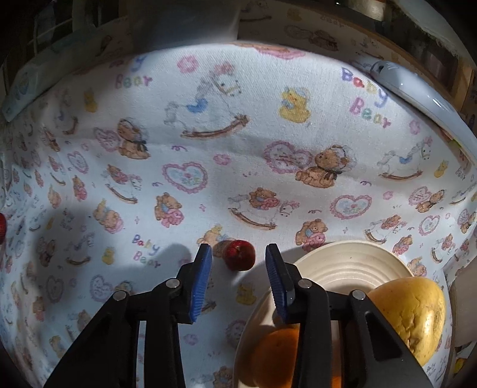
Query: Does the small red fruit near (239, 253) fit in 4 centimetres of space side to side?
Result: Yes.
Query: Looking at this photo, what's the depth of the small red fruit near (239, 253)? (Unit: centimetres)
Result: 14 centimetres.
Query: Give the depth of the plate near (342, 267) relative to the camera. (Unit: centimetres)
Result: 13 centimetres.
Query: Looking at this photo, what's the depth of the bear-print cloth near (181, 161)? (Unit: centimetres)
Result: 12 centimetres.
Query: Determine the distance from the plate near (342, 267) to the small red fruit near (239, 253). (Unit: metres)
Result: 0.09 metres.
